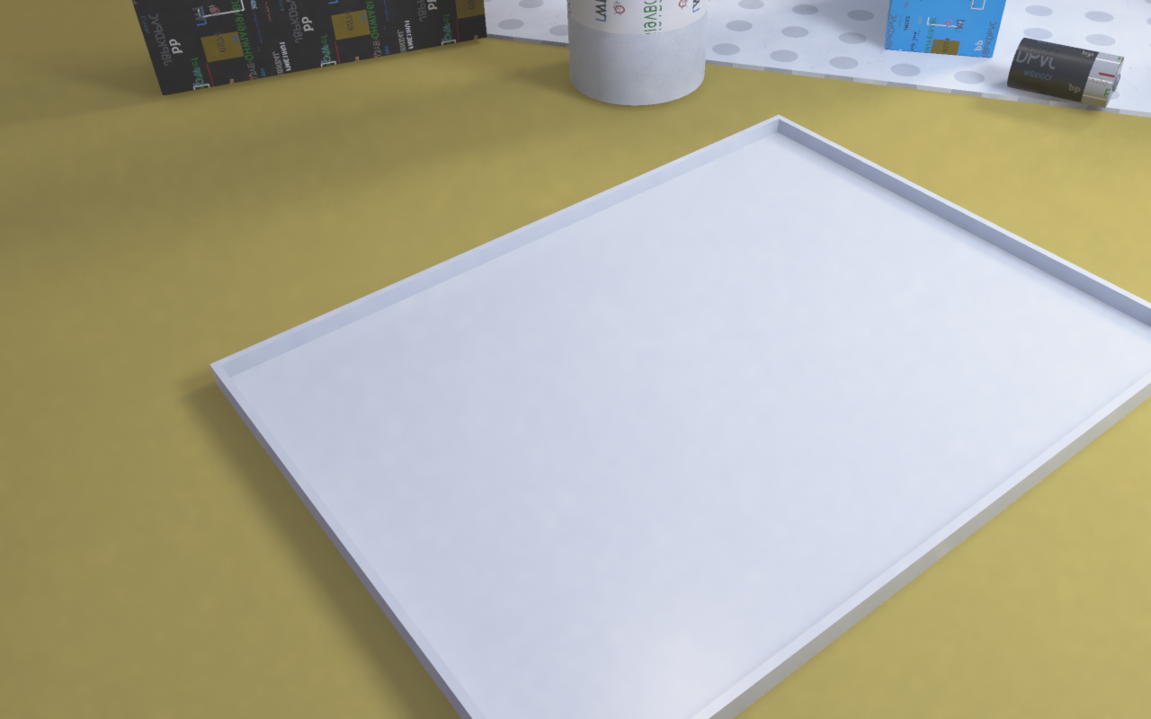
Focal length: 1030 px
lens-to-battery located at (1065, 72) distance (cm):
52.9
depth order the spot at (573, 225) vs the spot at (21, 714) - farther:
spot at (573, 225)
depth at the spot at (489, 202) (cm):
49.5
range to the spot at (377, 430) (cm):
37.7
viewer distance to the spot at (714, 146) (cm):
50.6
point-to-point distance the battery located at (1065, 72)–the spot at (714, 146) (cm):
18.9
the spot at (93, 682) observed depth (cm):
30.5
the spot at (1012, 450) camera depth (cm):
35.8
